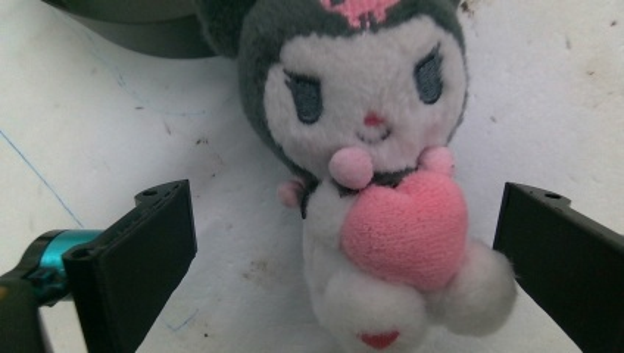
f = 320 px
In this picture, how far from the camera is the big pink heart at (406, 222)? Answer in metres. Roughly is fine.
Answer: 0.07 m
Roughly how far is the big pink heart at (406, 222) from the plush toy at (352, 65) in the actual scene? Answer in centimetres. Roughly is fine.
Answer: 4 cm
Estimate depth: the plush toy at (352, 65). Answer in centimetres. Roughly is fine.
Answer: 7 cm
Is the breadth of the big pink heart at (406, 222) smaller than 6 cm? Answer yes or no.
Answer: yes
